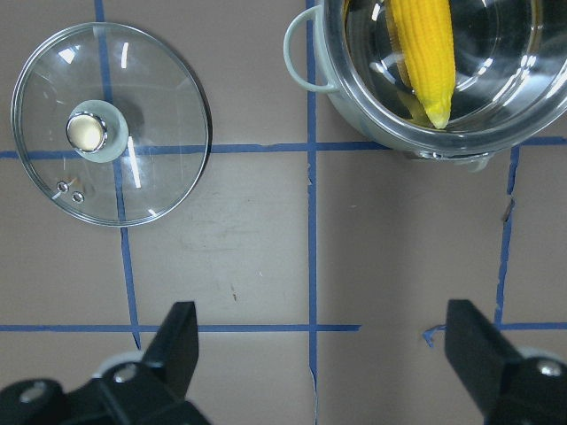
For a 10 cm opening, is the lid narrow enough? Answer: Nope
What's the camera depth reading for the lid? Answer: Approximately 50.4 cm
